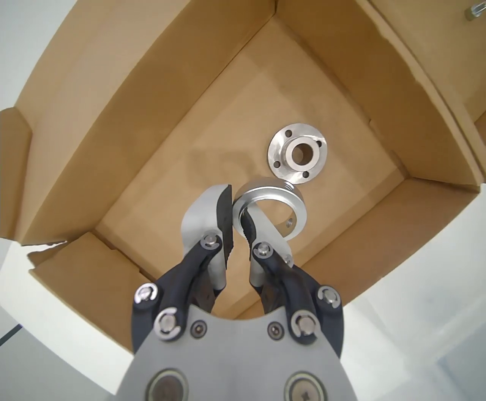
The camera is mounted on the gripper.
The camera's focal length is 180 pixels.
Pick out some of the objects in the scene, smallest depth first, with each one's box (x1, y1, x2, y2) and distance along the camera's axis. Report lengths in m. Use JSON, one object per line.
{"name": "brown cardboard box", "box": [0, 0, 485, 349], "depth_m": 0.132}
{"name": "round metal flange", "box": [267, 123, 327, 184], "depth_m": 0.175}

